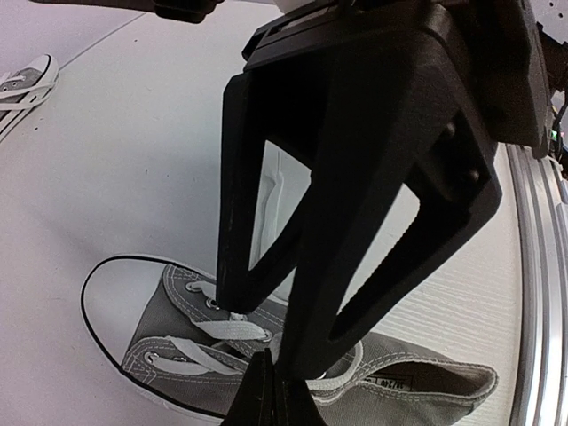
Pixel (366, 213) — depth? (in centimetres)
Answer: The camera is 5.4 centimetres from pixel (366, 213).
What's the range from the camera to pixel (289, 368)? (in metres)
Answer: 0.070 metres from the camera.
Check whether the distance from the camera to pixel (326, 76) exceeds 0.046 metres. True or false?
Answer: True.
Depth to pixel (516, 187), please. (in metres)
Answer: It's 0.276 metres away.
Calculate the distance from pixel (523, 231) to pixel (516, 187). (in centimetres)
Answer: About 6.3 centimetres, straight-line.
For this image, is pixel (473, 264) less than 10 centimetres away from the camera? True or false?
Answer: False.
